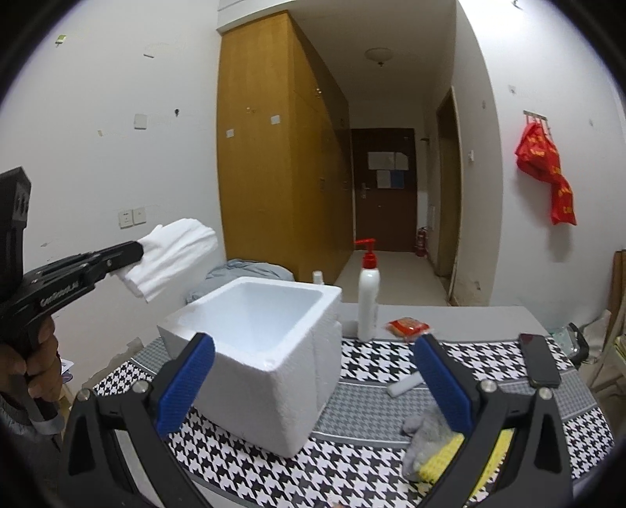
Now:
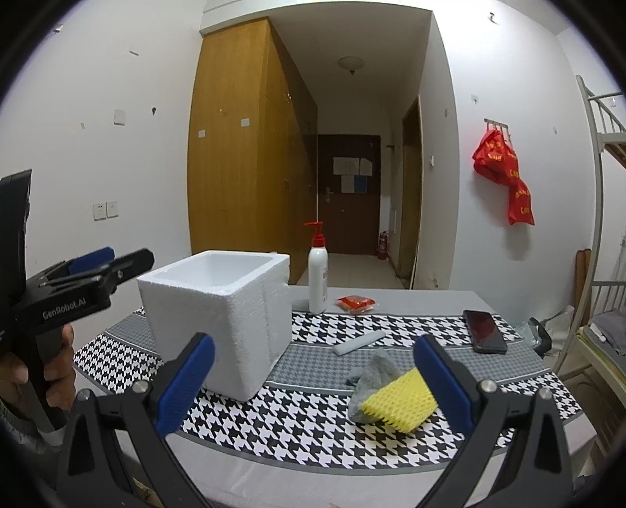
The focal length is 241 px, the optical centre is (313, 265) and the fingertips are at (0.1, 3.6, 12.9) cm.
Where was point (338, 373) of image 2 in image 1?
[392, 420]
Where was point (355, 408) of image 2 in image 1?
[410, 466]
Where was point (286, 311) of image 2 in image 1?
[337, 352]
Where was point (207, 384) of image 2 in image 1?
[245, 435]
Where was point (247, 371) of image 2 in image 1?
[293, 433]
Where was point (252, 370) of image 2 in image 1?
[298, 430]
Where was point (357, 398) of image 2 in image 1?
[413, 454]
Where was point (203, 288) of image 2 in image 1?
[243, 356]
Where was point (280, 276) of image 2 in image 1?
[332, 317]
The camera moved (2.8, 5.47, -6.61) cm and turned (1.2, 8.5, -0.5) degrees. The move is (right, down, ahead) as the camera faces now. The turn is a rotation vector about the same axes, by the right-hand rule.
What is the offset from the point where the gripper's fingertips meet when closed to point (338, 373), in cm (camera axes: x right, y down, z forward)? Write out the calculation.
Same point in image 1: (392, 420)
Lens distortion: too large to triangulate
Depth by eye ≈ 34.1 cm
Right of the camera ≈ 3.9 cm
Down from the camera ≈ 16.6 cm
From the fingertips = (right, down, depth) − fingertips = (3.9, 16.6, 34.1) − (0.1, 3.6, 12.9) = (3.8, 13.0, 21.2) cm
Between the fingers? no
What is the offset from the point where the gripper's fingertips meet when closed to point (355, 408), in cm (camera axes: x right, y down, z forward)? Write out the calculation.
Same point in image 1: (410, 466)
Lens distortion: too large to triangulate
Depth by eye ≈ 25.9 cm
Right of the camera ≈ 5.3 cm
Down from the camera ≈ 17.9 cm
From the fingertips = (right, down, depth) − fingertips = (5.3, 17.9, 25.9) − (0.1, 3.6, 12.9) = (5.2, 14.3, 13.0) cm
Between the fingers? no
